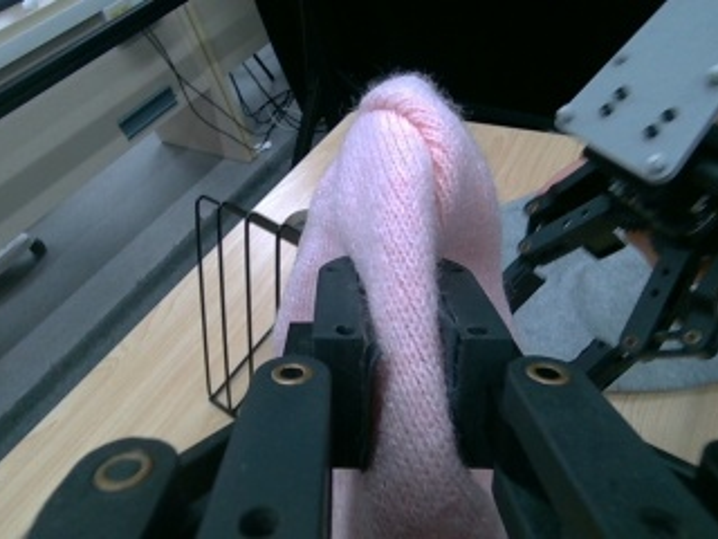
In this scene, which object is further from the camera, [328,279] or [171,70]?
[171,70]

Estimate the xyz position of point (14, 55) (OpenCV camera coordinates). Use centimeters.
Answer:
(-80.5, -50.1, 110.1)

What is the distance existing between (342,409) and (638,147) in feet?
0.58

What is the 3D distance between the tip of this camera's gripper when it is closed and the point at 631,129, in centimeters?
14.9

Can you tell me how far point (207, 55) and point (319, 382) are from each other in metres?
1.74

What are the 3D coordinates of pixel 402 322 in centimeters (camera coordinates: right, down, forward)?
(0.8, 0.9, 8.7)

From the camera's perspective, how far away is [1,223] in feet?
4.00

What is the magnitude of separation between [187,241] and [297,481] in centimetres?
164.4

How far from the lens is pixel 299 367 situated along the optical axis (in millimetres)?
73

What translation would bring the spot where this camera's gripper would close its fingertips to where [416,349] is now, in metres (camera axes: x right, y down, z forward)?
(0.004, 0.006, -0.029)

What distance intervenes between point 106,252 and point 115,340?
0.42 m

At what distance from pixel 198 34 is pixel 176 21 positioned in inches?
3.29

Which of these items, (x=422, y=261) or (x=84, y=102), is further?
(x=84, y=102)

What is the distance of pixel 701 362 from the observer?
0.38 metres

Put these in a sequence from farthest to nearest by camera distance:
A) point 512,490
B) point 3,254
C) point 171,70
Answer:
point 3,254 > point 171,70 > point 512,490

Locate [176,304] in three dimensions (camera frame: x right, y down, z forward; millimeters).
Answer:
(-212, 40, 555)

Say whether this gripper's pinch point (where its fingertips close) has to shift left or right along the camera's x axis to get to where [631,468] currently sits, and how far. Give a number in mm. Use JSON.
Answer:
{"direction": "right", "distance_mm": 24}

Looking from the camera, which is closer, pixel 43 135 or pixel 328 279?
pixel 328 279

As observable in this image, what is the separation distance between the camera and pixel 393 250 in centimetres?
9.3

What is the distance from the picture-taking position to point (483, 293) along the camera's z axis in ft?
0.31

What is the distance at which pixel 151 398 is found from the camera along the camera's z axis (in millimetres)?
474

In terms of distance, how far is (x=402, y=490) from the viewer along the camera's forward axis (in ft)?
0.26

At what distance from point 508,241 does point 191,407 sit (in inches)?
13.98

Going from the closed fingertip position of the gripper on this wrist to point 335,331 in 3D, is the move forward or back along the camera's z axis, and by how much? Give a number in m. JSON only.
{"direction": "back", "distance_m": 0.033}

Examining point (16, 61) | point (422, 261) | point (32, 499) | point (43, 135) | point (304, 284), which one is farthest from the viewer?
point (43, 135)

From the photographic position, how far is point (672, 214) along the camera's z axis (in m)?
0.21

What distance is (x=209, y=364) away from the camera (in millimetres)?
485
